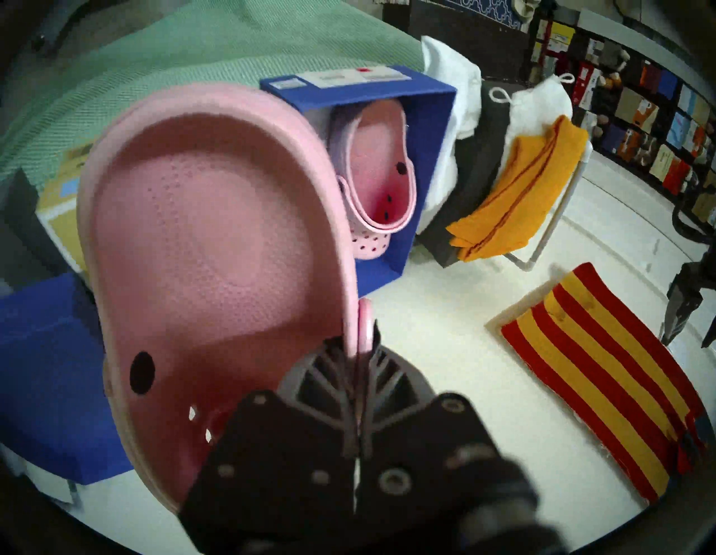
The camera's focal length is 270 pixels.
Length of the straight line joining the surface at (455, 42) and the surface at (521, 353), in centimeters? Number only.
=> 131.9
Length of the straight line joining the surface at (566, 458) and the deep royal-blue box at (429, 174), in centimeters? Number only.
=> 45.7
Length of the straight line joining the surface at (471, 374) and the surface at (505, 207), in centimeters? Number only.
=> 26.5
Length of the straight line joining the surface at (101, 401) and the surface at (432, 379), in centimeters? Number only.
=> 41.3
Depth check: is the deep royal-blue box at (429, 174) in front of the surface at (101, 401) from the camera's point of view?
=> no
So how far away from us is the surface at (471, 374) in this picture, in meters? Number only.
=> 0.425
